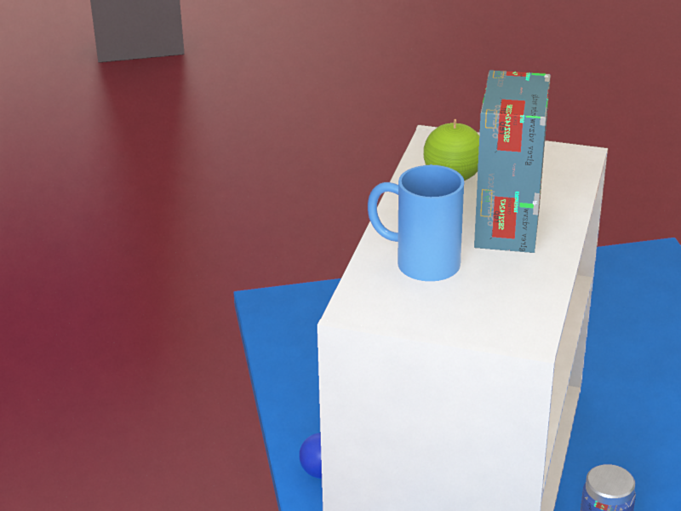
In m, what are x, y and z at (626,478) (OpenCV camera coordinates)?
(0.327, 0.255, 1.524)

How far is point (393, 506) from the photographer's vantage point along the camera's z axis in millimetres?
1421

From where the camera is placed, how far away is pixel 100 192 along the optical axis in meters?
3.934

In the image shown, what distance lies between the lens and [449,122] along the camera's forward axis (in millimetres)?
4262

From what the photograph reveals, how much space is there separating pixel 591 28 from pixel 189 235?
1901 millimetres

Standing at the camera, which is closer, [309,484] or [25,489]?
[309,484]

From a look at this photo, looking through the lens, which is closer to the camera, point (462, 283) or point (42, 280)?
point (462, 283)

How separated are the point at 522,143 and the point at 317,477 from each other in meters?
0.539

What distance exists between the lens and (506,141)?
134.5cm

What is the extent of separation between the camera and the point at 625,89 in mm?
4432

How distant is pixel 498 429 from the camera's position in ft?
4.334

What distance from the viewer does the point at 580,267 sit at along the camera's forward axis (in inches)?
66.48

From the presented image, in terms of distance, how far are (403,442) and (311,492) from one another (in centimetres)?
31.5

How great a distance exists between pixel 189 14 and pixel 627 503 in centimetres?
378.5

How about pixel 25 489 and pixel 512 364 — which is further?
pixel 25 489

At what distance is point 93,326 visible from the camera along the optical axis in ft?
11.102

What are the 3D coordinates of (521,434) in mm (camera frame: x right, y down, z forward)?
(179, 177, 1316)
